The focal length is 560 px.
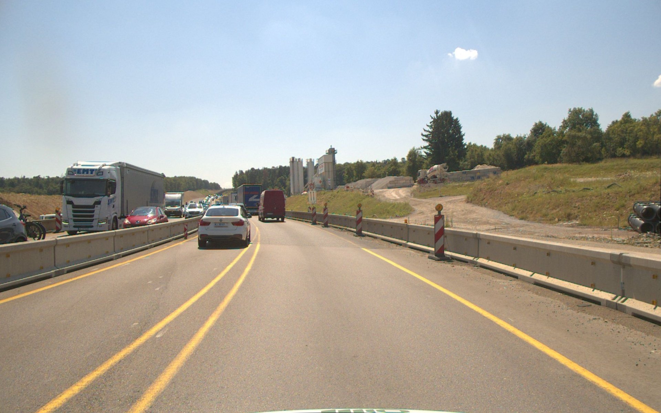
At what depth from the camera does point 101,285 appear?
1091 centimetres

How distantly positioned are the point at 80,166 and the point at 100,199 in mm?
2587

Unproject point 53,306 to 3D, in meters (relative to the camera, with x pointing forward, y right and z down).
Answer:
(8.75, -4.45, 1.55)

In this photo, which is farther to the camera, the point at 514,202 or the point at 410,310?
the point at 514,202

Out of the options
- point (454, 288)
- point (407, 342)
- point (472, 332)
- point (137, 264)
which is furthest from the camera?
point (137, 264)

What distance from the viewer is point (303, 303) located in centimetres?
878

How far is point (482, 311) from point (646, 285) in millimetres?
2196

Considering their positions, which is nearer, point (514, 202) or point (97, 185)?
point (97, 185)

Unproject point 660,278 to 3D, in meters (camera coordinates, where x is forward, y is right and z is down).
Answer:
(7.22, 4.22, 0.94)

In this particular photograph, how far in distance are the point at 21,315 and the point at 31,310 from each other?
0.52 meters

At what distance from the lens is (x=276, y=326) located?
6.96 meters

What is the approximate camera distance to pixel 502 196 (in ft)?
175

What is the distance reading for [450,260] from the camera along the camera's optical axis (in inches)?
589

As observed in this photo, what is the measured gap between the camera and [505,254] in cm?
1228

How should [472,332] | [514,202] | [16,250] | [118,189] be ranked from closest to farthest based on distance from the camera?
1. [472,332]
2. [16,250]
3. [118,189]
4. [514,202]

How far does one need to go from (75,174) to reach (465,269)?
2524cm

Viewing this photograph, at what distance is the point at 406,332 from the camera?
6638 mm

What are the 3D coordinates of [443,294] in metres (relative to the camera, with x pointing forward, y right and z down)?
(9.56, 1.84, 1.49)

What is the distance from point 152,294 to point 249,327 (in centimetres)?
355

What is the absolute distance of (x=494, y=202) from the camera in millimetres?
53139

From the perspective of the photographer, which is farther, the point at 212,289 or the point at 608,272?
the point at 212,289

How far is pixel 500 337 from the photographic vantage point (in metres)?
6.42

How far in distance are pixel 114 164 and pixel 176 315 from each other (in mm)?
28195
